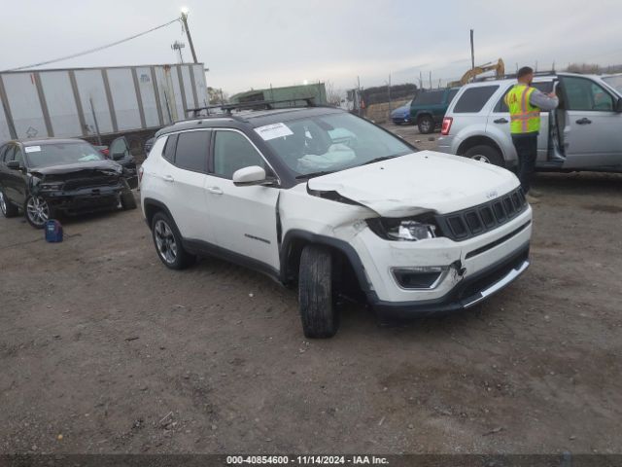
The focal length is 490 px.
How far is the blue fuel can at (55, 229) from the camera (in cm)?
777.7
